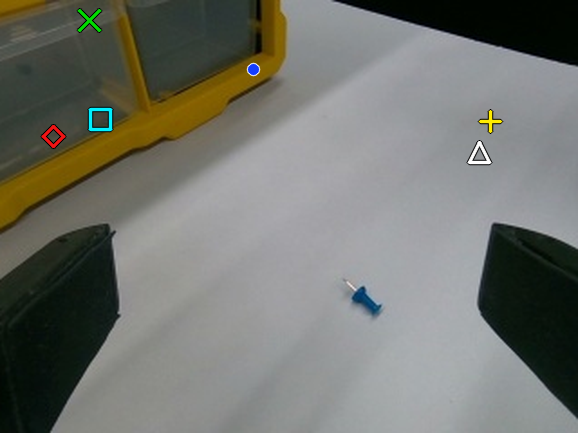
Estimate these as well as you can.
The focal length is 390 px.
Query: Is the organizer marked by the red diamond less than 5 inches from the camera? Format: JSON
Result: {"estimate": false}
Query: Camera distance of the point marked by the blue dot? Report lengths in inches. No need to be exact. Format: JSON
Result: {"estimate_in": 12}
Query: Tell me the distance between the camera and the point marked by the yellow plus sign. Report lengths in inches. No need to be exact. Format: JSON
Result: {"estimate_in": 12}
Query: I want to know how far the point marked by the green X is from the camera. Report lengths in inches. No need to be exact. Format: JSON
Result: {"estimate_in": 8}
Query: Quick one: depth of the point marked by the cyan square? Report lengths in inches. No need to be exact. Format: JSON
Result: {"estimate_in": 9}
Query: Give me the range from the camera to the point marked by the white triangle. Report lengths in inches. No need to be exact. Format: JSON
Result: {"estimate_in": 11}
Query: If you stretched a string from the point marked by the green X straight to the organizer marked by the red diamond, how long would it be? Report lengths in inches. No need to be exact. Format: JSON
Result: {"estimate_in": 3}
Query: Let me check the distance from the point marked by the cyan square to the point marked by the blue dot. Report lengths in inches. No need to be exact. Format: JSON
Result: {"estimate_in": 5}
